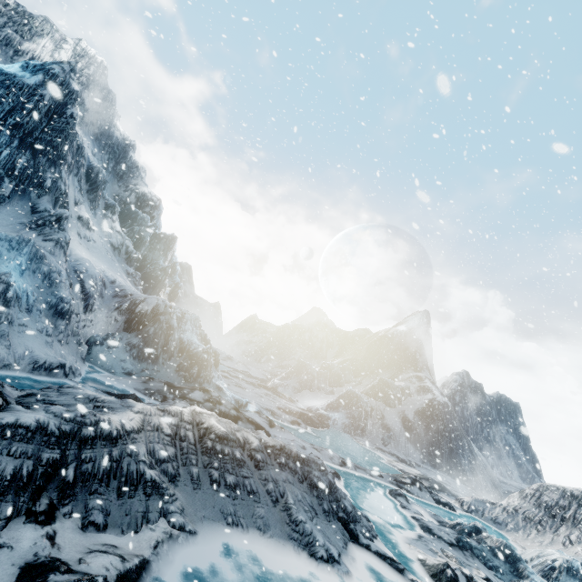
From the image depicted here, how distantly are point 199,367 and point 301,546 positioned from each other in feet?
49.2

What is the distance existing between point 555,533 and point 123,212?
49.5m

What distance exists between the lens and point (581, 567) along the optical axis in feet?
47.6

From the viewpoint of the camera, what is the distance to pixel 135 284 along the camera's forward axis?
2961 centimetres

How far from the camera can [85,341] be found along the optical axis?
17.0 metres

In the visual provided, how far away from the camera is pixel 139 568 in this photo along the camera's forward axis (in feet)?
15.7

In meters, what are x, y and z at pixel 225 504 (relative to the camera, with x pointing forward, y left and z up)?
(7.63, 1.73, -5.59)

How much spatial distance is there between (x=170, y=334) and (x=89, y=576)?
60.3 feet

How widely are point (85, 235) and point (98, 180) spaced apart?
811 cm

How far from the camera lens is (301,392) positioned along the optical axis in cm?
5344

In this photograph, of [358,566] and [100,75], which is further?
[100,75]

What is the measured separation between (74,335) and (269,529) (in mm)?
14422

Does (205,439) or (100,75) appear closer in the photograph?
(205,439)

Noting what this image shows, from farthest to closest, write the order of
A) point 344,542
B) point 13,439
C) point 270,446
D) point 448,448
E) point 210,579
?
1. point 448,448
2. point 270,446
3. point 344,542
4. point 210,579
5. point 13,439

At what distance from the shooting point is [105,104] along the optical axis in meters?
37.1

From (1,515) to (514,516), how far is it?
31.2m

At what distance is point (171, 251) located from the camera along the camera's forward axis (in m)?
39.9

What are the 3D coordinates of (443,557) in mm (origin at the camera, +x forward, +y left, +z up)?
(10758, -5631, -9867)

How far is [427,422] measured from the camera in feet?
150

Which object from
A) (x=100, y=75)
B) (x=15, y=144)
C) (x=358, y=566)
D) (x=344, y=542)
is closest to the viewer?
(x=358, y=566)

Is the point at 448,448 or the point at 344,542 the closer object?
the point at 344,542

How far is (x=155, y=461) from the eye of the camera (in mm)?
7184

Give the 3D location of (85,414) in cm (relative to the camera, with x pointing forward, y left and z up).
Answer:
(650, 460, -275)
